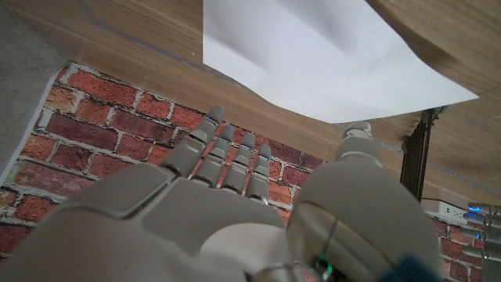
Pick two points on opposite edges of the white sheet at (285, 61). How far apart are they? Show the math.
Physical size: about 29.4 cm
Edges: (203, 61), (421, 61)
Size in pixels = 421 - 203 = 218 px
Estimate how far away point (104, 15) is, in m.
0.277
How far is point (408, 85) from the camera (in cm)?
21.5
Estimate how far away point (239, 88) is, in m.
0.364
